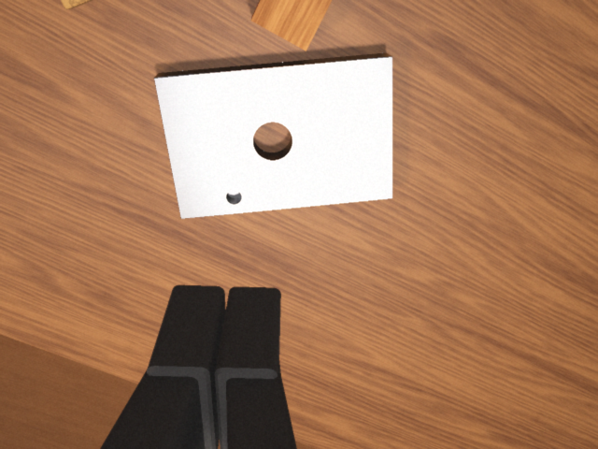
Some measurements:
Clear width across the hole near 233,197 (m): 0.01
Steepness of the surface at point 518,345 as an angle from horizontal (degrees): 0
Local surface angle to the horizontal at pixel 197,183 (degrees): 0
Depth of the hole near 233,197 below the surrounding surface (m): 0.01
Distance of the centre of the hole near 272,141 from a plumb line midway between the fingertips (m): 0.04
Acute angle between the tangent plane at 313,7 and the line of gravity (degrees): 90
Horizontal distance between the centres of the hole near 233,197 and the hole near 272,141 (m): 0.05
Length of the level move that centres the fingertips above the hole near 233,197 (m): 0.07
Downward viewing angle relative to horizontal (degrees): 64
